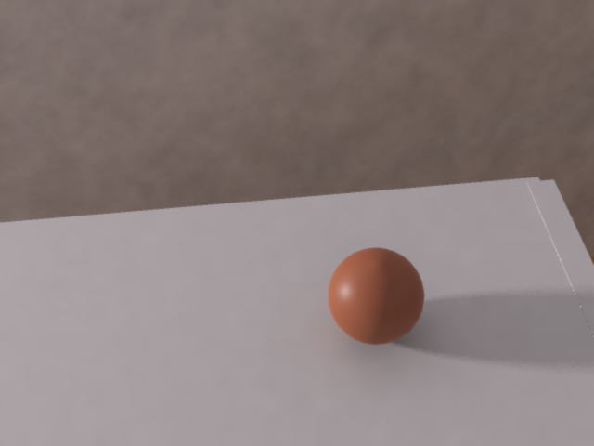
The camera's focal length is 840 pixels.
Prompt: What depth does the camera see the ball at column 376, row 295 at? Round it.
Response: 0.35 metres

Prompt: What depth does the camera see the spot at column 472, row 392 at? Round it.
Response: 0.36 metres

Prompt: What depth does the camera see the spot at column 585, row 242 at? Round it.
Response: 1.33 metres

